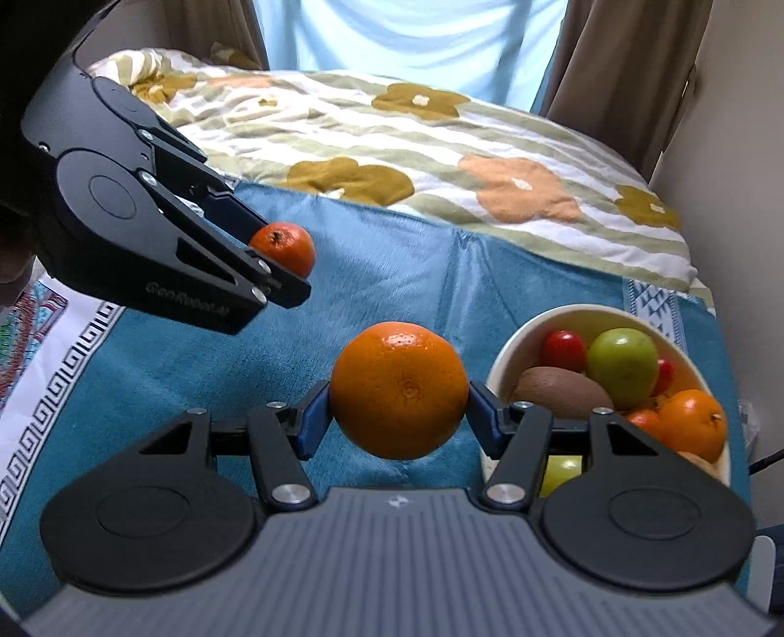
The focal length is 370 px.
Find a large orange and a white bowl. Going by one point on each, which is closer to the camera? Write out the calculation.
Large orange: pixel (398, 383), depth ≈ 11.6 cm
White bowl: pixel (586, 319), depth ≈ 22.9 cm
Depths: 11.6 < 22.9
Closer to the camera: large orange
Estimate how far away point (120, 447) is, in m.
0.158
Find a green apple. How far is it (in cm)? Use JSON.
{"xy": [622, 356], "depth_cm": 18.8}
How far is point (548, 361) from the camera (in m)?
0.212
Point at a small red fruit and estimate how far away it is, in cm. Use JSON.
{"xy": [562, 348], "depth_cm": 20.9}
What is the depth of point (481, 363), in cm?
23.0
